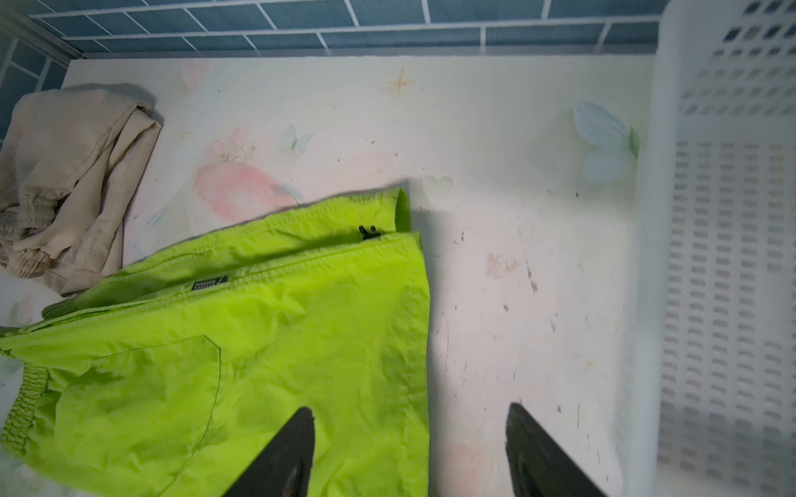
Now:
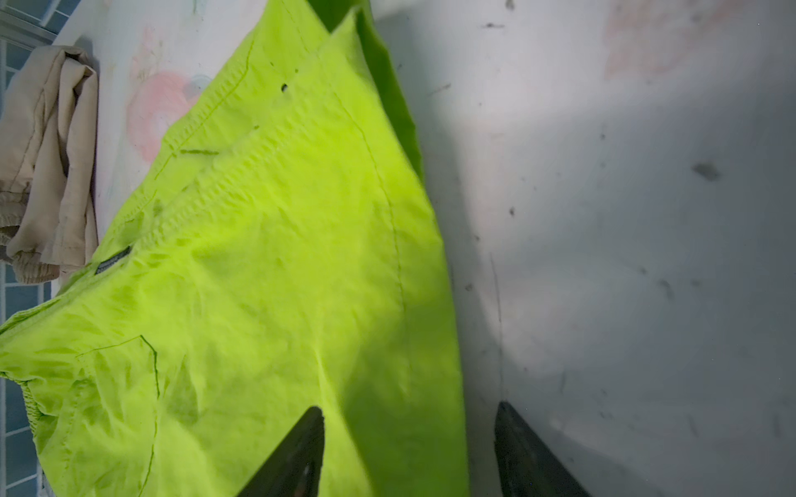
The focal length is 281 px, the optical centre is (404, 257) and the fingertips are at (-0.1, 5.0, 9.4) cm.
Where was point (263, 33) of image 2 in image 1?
[361, 201]
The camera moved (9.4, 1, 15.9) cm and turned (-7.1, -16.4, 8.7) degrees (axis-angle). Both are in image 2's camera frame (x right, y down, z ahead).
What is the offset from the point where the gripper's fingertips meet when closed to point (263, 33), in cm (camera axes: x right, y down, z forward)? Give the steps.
Match in image 1: (361, 201)
Lens distortion: small
Corrected for the turn = (361, 201) rotated by (7.1, 16.4, -8.7) degrees = (431, 165)
Parallax in x = 431 - 263 = 168 px
Pixels from centre = 431 - 404 = 27 px
Depth = (focal length * move right - pixels from centre * move ahead) / parallax = (281 * 9.4 - 27 * 15.9) / 168 = (2641.4 - 429.3) / 168 = 2212.1 / 168 = 13.2 cm
Right of the camera ~ -6.6 cm
Down from the camera ~ -9.9 cm
Offset = (right, down, depth) - fingertips = (-6.6, -9.9, 13.2) - (-0.1, 5.0, 9.4) = (-6.5, -14.9, 3.8) cm
Would closing now pinch that exact spot? no
